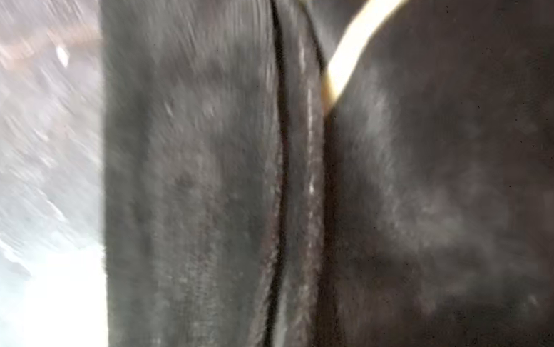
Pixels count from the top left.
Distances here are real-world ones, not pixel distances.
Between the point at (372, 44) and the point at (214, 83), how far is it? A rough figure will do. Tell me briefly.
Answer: Close to 52 millimeters.
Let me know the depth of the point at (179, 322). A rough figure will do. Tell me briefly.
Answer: Somewhere near 152 millimeters.
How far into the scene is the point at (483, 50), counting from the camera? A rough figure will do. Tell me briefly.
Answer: 135 millimeters, roughly.
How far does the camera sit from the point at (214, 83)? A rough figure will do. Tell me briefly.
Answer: Depth: 160 millimeters.
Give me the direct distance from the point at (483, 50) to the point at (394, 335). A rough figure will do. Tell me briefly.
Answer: Just about 81 millimeters.
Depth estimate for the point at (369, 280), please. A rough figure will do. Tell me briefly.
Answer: About 145 millimeters from the camera.
